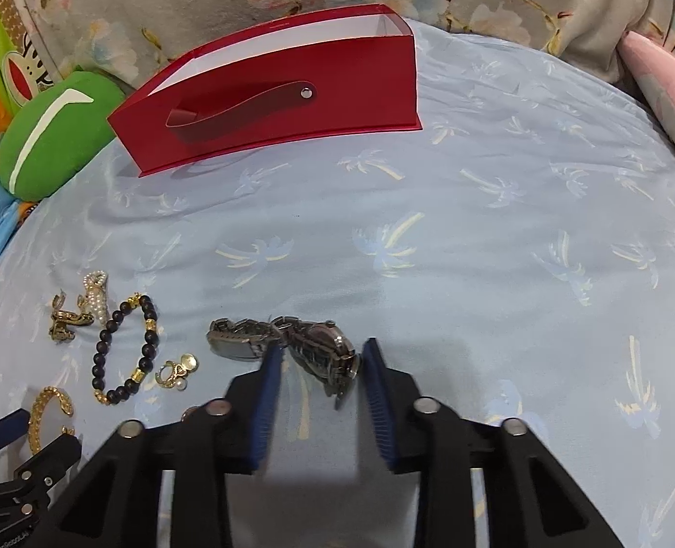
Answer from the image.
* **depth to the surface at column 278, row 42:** 35.9 centimetres
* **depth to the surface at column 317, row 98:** 23.0 centimetres
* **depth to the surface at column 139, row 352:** 14.2 centimetres
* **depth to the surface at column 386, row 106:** 23.4 centimetres
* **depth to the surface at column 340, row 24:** 33.2 centimetres
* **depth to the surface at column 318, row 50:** 19.0 centimetres
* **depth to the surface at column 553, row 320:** 12.0 centimetres
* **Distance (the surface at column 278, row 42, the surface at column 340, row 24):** 10.0 centimetres
